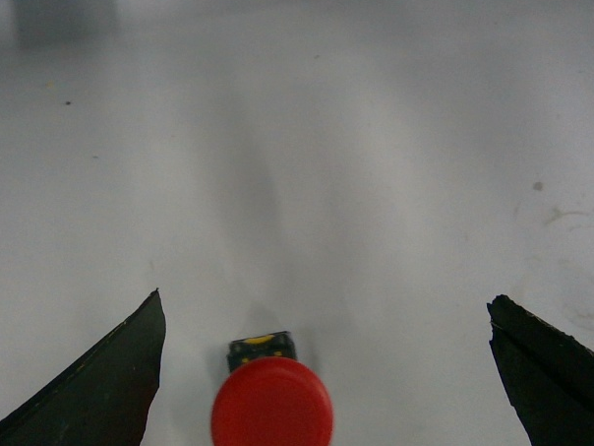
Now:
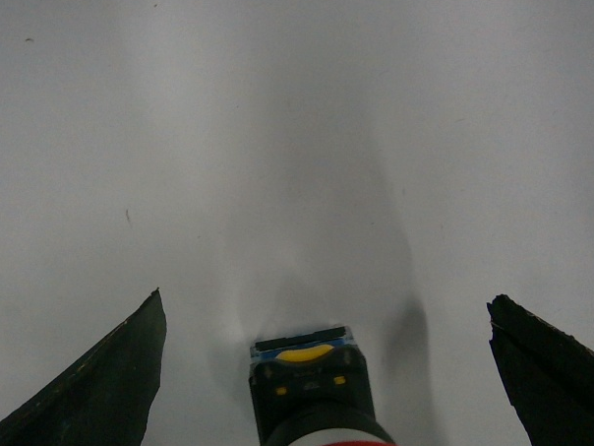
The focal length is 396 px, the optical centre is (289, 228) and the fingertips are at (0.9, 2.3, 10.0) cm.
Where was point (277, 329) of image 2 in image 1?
[249, 332]
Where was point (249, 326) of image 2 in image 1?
[228, 332]
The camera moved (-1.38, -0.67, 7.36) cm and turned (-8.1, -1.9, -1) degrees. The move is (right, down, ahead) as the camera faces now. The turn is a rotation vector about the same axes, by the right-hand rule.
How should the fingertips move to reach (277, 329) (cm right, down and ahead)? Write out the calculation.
Same point in image 1: (249, 332)
Lens distortion: small
Without the rotation = (249, 332) rotated by (8.1, 1.9, 1) degrees = (262, 273)
Shift in y = 273 - 329 = -56 px
Pixels from centre = 273 - 228 = 45 px
Depth = (focal length * move down - pixels from centre * move ahead) / shift = (396 * (-0.67) - 45 * 7.36) / (-56) = (-265.32 - 331.2) / (-56) = -596.52 / (-56) = 10.7 cm
Right of the camera = (x - centre x) * depth / focal length = (277 - 289) * 10.7 / 396 = -0.3 cm
Down from the camera = (y - centre y) * depth / focal length = (329 - 228) * 10.7 / 396 = 2.7 cm
Offset = (right, down, depth) - fingertips = (-0.3, 2.7, 10.7) - (0.9, 2.3, 10.0) = (-1.2, 0.4, 0.7) cm
Between the fingers? yes
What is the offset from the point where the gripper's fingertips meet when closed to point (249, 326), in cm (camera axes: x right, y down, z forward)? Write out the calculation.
Same point in image 1: (228, 332)
Lens distortion: small
Without the rotation = (228, 332) rotated by (8.1, 1.9, 1) degrees = (242, 273)
Shift in y = 273 - 326 = -53 px
Pixels from centre = 273 - 228 = 45 px
Depth = (focal length * move down - pixels from centre * move ahead) / shift = (396 * (-0.67) - 45 * 7.36) / (-53) = (-265.32 - 331.2) / (-53) = -596.52 / (-53) = 11.3 cm
Right of the camera = (x - centre x) * depth / focal length = (249 - 289) * 11.3 / 396 = -1.1 cm
Down from the camera = (y - centre y) * depth / focal length = (326 - 228) * 11.3 / 396 = 2.8 cm
Offset = (right, down, depth) - fingertips = (-1.1, 2.8, 11.3) - (0.9, 2.3, 10.0) = (-2.0, 0.5, 1.3) cm
Between the fingers? maybe
